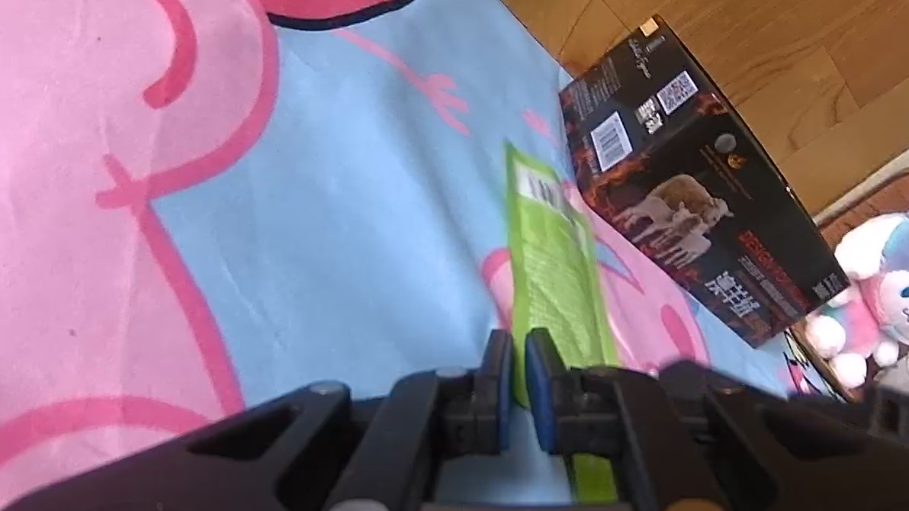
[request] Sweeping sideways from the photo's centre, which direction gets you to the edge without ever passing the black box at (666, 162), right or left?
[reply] left
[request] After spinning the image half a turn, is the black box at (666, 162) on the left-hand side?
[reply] yes
